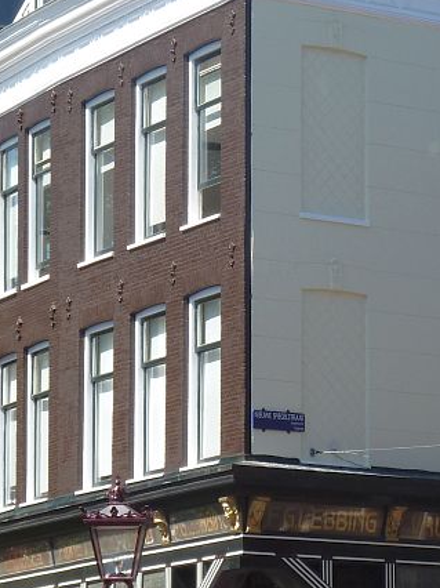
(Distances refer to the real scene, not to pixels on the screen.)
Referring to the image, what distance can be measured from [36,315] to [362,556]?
7.67 metres

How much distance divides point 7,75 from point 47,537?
23.9 ft

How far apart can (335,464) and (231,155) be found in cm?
419

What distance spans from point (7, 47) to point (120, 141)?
159 inches

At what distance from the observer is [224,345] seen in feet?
107

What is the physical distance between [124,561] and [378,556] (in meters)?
4.70

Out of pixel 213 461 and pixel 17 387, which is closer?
pixel 213 461

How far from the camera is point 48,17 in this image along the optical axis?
37554 millimetres

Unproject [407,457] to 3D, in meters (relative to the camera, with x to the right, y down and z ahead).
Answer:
(2.43, 2.12, 33.03)

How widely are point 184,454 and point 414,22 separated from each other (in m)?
6.50

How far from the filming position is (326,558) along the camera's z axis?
32.1 metres

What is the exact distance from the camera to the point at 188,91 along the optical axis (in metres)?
34.1

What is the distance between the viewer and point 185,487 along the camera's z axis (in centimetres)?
3252

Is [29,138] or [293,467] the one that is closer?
[293,467]

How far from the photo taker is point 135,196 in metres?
35.1

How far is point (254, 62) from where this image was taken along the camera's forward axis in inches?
1288

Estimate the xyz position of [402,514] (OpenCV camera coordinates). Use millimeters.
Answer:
(2322, 2805, 32519)

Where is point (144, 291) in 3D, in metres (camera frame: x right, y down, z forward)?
(-1.03, -0.03, 34.75)

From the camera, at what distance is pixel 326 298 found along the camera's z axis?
33.0 metres

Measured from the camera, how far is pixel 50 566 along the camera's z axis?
1444 inches
